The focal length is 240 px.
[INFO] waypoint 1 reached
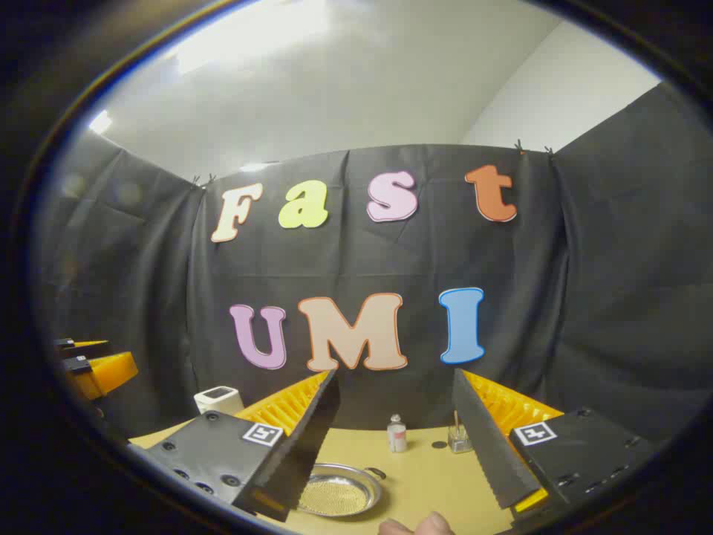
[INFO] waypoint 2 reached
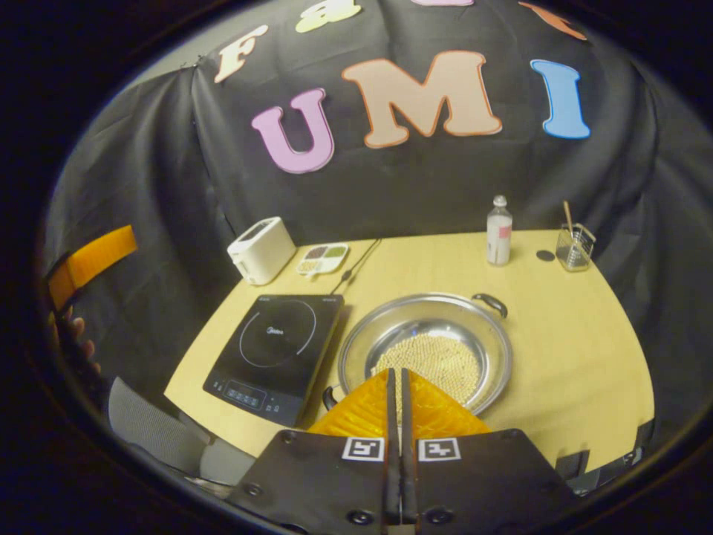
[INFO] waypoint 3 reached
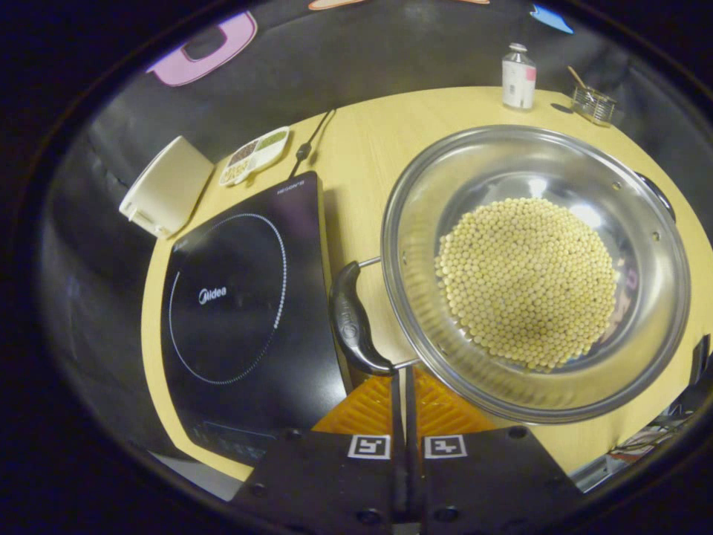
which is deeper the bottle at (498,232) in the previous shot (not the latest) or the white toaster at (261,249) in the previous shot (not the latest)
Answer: white toaster
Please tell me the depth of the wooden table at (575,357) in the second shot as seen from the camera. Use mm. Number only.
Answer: 256
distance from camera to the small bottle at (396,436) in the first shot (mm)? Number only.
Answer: 570
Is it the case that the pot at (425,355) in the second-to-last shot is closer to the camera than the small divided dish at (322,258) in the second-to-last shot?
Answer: Yes.
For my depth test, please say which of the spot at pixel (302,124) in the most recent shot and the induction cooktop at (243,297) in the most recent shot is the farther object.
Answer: spot at pixel (302,124) in the most recent shot
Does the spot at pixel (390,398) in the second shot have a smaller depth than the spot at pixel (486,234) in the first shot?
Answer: Yes.
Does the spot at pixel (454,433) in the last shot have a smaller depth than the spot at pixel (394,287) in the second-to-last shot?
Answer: Yes.
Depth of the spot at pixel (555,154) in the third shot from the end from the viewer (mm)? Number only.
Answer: 706
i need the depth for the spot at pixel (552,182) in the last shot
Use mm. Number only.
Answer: 173
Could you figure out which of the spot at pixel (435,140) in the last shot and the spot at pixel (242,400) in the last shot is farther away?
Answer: spot at pixel (435,140) in the last shot
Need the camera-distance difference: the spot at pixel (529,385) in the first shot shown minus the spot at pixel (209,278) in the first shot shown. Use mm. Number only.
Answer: -304
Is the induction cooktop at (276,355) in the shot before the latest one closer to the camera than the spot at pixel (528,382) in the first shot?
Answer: Yes.
